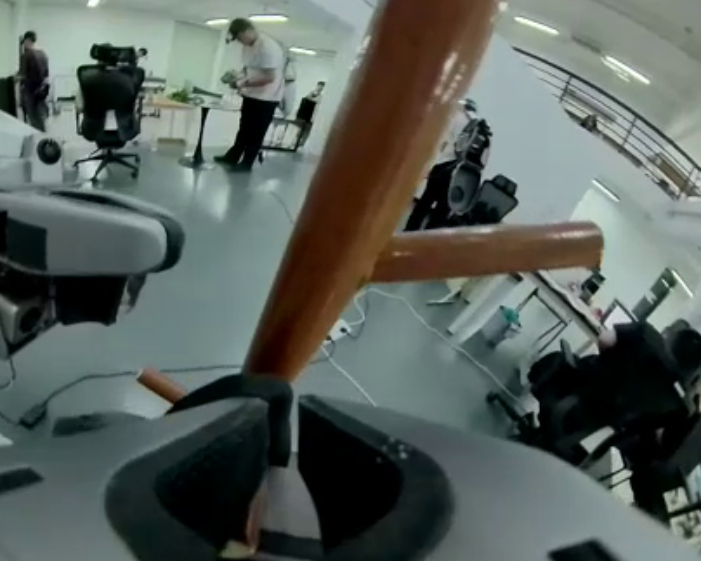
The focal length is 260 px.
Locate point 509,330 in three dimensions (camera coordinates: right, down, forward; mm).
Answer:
(1357, 423, 2181)

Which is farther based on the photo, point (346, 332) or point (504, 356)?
point (504, 356)

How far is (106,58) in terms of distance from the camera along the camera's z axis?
957 mm

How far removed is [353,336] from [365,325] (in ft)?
0.529

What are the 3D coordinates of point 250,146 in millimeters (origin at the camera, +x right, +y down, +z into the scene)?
(-1246, -1789, 3032)

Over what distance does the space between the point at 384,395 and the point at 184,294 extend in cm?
127.7

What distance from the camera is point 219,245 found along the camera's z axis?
177.2cm

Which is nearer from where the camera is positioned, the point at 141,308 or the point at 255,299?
the point at 141,308

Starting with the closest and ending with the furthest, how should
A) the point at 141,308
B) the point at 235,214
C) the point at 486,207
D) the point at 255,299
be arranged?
the point at 141,308, the point at 255,299, the point at 235,214, the point at 486,207

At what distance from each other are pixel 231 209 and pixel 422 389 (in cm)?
215.6

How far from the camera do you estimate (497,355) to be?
2336 millimetres

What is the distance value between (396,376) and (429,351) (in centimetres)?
43.5

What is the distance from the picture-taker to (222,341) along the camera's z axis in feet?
4.039

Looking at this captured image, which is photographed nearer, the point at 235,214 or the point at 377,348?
the point at 377,348

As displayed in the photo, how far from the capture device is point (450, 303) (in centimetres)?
259.7

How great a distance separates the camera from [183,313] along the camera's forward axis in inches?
47.95

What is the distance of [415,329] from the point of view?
201.9 centimetres

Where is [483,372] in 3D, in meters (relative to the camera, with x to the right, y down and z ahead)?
(1.068, 0.715, 2.035)

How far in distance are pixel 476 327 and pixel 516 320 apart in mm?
361

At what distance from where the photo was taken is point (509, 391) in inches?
79.91

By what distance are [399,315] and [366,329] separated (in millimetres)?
399

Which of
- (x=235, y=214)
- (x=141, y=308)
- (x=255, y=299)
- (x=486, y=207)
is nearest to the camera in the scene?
(x=141, y=308)

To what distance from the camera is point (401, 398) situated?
4.808 ft
